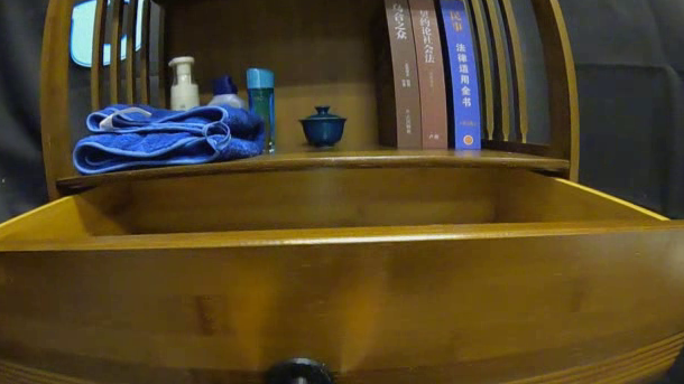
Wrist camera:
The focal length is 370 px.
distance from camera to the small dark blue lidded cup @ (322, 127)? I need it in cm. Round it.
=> It's roughly 54cm from the lens.
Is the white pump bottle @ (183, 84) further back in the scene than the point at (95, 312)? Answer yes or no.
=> yes
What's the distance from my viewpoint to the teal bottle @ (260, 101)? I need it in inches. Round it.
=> Approximately 20in.
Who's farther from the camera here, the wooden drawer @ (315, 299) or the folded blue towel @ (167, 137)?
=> The folded blue towel, by depth.
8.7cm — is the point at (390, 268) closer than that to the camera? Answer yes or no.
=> no
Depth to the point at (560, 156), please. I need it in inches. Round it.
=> It's roughly 14in from the lens.
